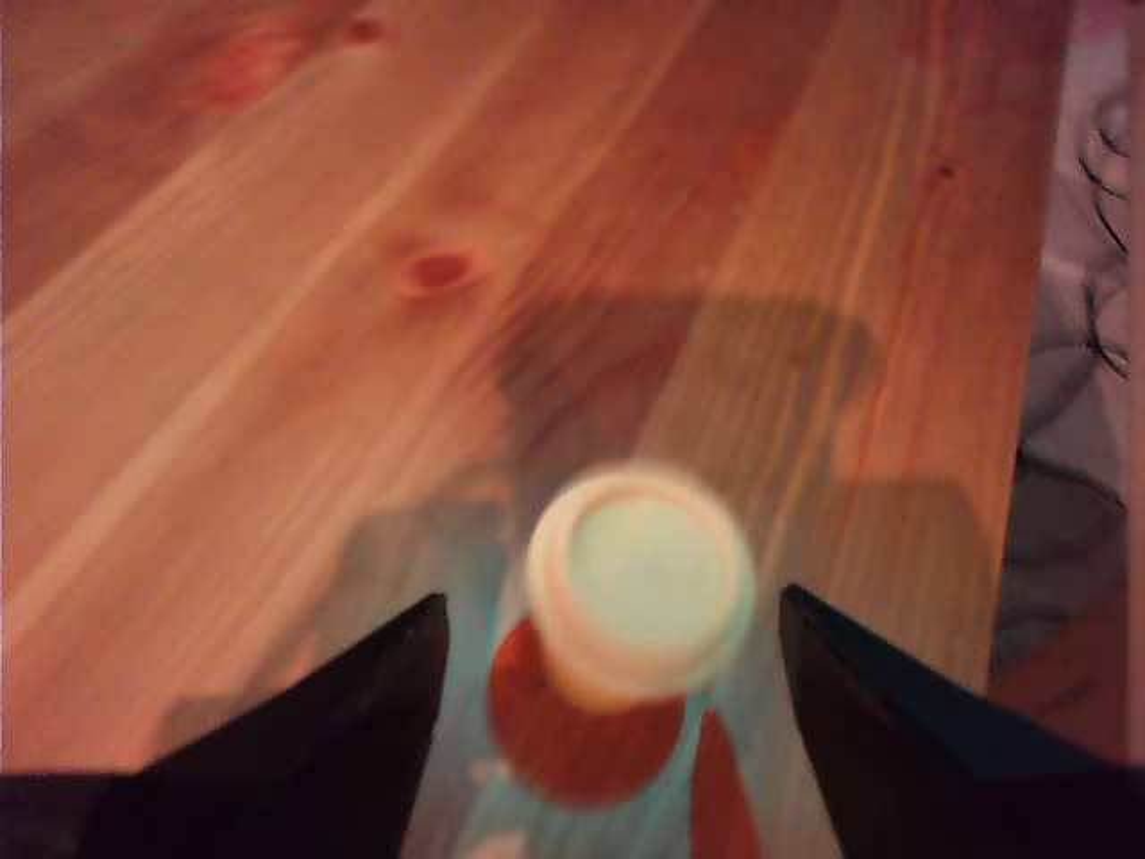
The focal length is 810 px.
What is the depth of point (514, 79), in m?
0.254
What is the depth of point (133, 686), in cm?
14.5
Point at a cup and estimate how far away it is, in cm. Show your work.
Position in the image: (637, 562)
Endpoints: (612, 466), (668, 698)
Span in the image = √((668 - 612)² + (698 - 466)²) = 239 px
Physical span ≈ 3.7 cm
Depth = focal length × physical span / span in the image = 810 × 3.7 / 239 = 12.5 cm
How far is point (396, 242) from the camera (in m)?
0.210
